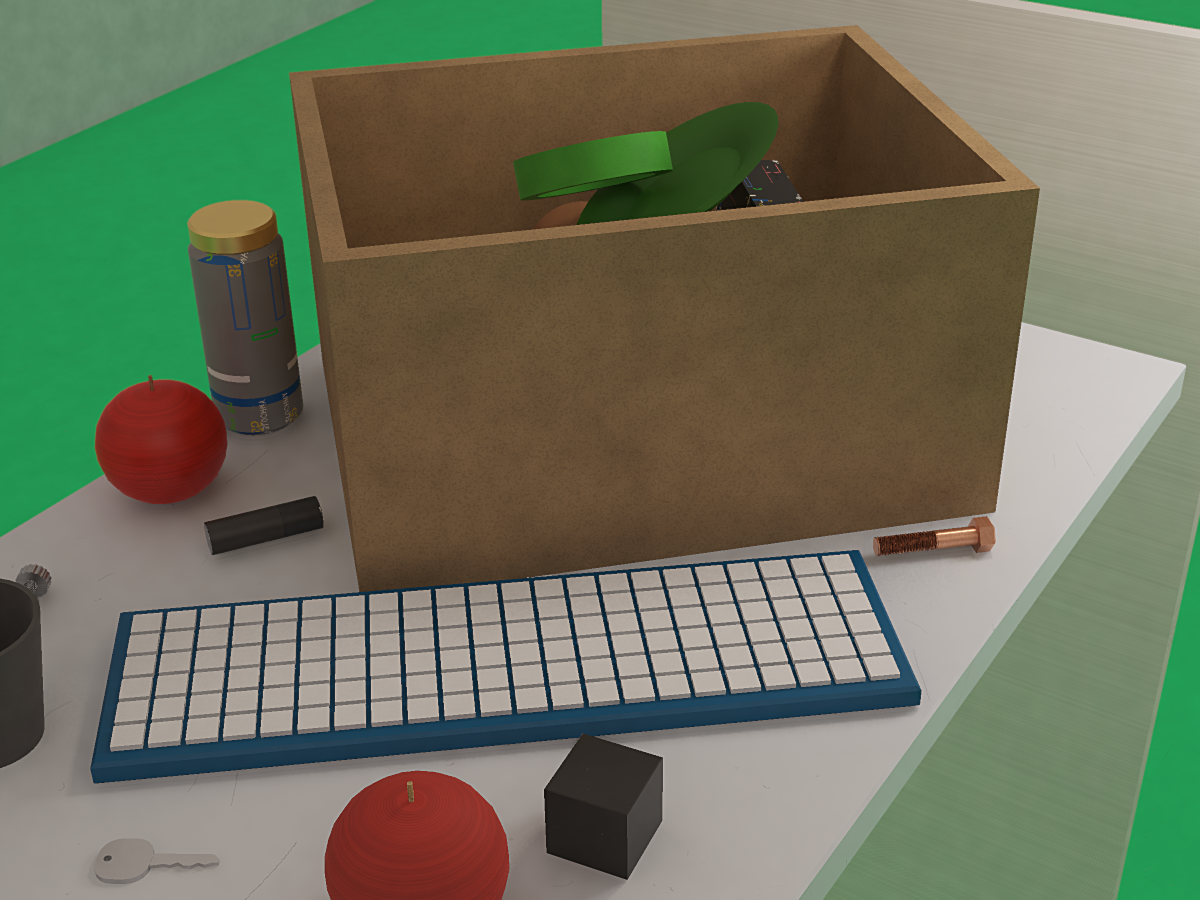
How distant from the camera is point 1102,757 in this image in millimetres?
1540

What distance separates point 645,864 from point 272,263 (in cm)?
48.7

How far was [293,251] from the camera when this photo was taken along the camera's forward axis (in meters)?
3.555

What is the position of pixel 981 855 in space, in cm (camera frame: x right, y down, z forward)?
(38.5, 40.9, 168.1)

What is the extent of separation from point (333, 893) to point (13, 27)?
3607 millimetres

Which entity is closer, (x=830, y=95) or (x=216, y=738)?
(x=216, y=738)

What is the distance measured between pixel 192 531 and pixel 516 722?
29.0cm

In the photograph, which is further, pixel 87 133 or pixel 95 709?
pixel 87 133

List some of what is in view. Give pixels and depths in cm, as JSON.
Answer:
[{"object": "plate", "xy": [696, 166], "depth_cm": 107.4}]

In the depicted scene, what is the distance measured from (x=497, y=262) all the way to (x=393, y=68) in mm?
292

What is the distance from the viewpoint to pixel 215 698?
88.4 centimetres

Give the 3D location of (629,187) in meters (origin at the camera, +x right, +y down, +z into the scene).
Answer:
(0.019, -0.173, 1.097)

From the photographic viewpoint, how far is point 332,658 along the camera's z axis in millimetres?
915

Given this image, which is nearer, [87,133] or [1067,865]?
[1067,865]

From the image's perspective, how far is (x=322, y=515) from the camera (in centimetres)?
103.4

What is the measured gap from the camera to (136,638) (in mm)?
928

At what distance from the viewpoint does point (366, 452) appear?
93.0 cm

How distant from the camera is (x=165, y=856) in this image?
807 millimetres
